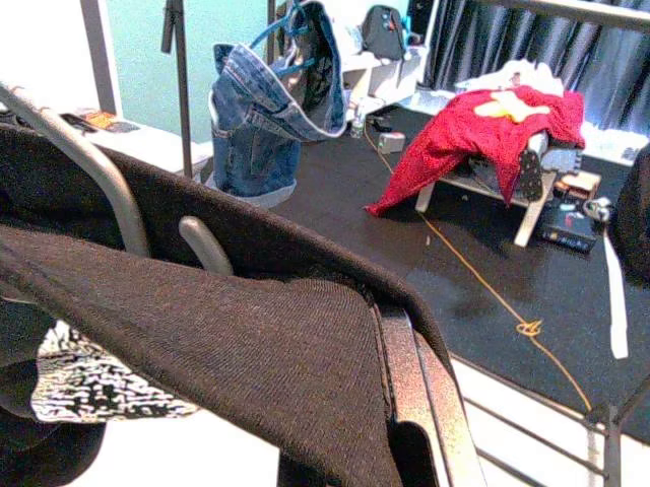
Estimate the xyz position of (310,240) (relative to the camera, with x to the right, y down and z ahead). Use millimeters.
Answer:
(-3, 1, 94)

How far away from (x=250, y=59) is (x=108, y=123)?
3.495ft

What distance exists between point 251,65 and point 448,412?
0.54 metres

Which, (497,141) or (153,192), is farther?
(497,141)

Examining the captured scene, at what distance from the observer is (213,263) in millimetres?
100

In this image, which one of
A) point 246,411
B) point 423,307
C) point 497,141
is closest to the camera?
point 246,411

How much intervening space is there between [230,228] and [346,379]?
4.7 cm

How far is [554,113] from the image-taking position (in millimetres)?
1638

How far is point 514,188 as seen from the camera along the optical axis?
147.2cm

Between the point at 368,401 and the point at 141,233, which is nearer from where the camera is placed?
the point at 368,401

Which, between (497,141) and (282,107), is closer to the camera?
(282,107)

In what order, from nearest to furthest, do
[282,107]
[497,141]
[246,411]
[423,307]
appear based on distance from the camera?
[246,411] → [423,307] → [282,107] → [497,141]

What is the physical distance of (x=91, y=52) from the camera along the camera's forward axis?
4.724ft

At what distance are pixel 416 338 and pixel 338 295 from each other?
0.02 meters

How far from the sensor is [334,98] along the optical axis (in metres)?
0.65

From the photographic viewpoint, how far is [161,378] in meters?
0.06

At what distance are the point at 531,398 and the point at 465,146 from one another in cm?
88.2

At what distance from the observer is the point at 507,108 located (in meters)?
1.64

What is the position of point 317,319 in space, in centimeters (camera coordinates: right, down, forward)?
(-0.1, 1.5, 7.9)

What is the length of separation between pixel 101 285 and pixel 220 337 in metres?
0.03

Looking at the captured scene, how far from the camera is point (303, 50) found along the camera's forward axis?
620 millimetres

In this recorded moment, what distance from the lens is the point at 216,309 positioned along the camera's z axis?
0.08 meters

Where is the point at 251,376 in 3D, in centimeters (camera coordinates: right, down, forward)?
(-1.2, 2.2, 6.6)
